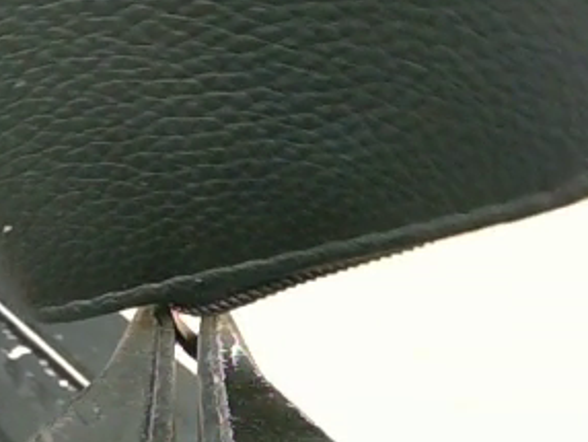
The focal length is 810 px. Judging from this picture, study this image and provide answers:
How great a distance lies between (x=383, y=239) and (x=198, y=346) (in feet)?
0.104

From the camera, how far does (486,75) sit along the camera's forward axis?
0.345ft

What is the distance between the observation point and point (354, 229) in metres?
0.116

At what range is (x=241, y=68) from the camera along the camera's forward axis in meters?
0.107

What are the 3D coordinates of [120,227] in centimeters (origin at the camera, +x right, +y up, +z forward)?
(-2.6, -0.1, 12.0)

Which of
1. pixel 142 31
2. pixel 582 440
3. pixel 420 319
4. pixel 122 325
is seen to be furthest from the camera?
pixel 122 325

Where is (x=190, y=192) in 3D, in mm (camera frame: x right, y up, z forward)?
(-15, 4, 115)

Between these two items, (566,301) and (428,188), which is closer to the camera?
(428,188)

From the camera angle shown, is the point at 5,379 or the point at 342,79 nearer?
the point at 342,79

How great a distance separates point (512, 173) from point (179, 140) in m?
0.045

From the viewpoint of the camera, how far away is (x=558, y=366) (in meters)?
0.320

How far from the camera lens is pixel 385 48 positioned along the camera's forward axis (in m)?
0.105

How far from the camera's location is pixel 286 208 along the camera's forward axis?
0.115m

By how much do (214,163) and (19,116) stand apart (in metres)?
0.028

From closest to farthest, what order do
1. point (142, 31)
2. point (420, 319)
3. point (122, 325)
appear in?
point (142, 31), point (420, 319), point (122, 325)

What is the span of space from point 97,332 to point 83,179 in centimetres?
27.1

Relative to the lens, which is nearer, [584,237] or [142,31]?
[142,31]

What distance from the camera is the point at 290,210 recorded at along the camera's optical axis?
116 mm

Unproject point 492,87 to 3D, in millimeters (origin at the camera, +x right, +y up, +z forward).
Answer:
(25, 17, 106)

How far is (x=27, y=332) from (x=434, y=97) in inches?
12.58

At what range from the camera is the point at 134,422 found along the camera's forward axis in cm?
8.9

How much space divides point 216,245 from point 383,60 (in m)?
0.036

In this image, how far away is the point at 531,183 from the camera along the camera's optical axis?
110 mm
